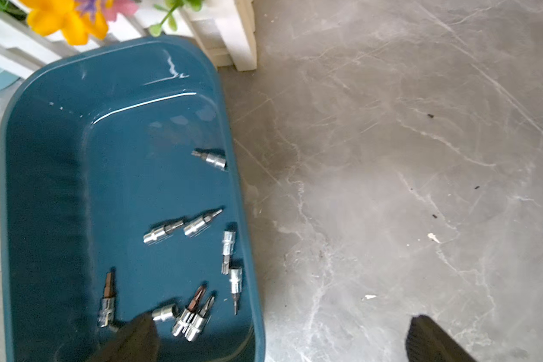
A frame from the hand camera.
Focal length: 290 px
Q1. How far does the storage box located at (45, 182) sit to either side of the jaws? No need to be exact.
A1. 7 in left.

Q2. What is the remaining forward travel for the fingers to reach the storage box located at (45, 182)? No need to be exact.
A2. ~5 in.

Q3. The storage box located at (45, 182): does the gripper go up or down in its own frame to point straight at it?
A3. Down.

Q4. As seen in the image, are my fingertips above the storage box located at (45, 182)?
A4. No.

